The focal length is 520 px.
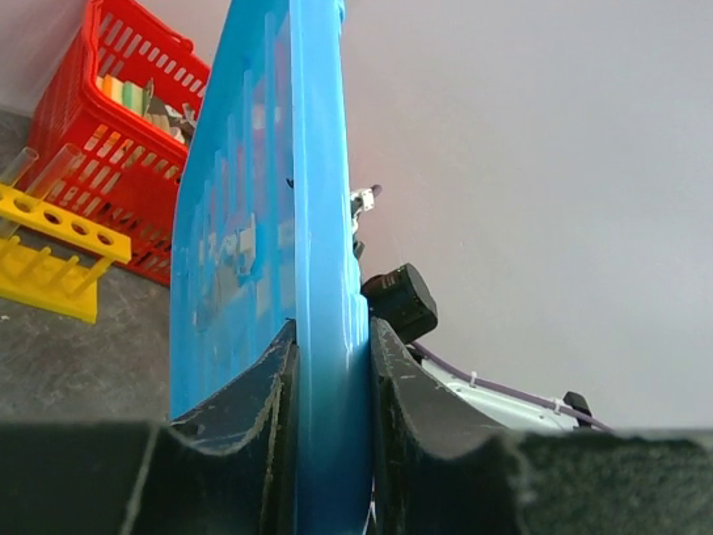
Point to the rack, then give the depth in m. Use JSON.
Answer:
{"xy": [12, 264], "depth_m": 0.586}

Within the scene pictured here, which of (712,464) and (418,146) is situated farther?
(418,146)

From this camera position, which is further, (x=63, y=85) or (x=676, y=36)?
(x=676, y=36)

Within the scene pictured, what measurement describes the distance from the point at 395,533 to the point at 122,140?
22.70 inches

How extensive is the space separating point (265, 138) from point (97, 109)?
415 mm

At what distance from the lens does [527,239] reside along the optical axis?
84.5cm

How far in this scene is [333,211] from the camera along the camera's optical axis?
0.128 metres

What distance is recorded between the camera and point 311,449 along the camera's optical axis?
0.367 ft

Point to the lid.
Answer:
(265, 214)

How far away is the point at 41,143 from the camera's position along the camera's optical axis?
0.642 metres

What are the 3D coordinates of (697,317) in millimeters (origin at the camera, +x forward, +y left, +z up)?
(749, -495, -73)

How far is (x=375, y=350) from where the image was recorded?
0.395ft

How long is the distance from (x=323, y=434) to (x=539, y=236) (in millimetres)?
790

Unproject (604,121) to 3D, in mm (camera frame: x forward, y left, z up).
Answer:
(793, -382, 225)

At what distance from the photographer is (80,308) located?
62.8cm

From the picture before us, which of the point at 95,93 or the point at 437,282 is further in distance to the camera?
the point at 437,282

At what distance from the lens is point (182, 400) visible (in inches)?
13.37

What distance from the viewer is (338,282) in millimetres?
123

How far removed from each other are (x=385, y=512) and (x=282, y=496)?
2.5 centimetres
